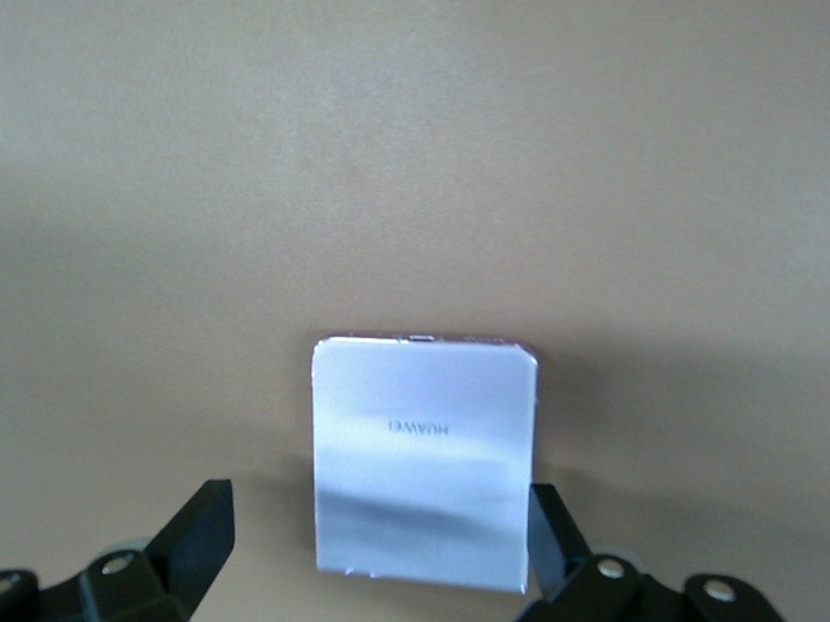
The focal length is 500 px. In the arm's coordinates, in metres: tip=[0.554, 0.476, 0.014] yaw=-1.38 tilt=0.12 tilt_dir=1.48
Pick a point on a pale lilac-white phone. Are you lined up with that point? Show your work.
Pale lilac-white phone: pixel (424, 463)
Where the gripper would land: (388, 487)
Gap right in the picture ~ 0.013 m
Gap up in the picture ~ 0.009 m
Picture right, in the arm's axes = (cos(yaw), sin(yaw)) = (cos(-1.38), sin(-1.38)) = (0.190, -0.982)
Picture up, in the arm's axes = (-sin(yaw), cos(yaw)) = (0.982, 0.190)
Move = gap right * picture right + gap up * picture up = 0.013 * (0.190, -0.982) + 0.009 * (0.982, 0.190) = (0.011, -0.011) m
Target = tip + move = (0.554, 0.476) + (0.011, -0.011) = (0.565, 0.465) m
Length of the move = sqrt(0.011**2 + (-0.011)**2) = 0.016 m
Lined up (within 0.02 m)? 0.016 < 0.02, so yes
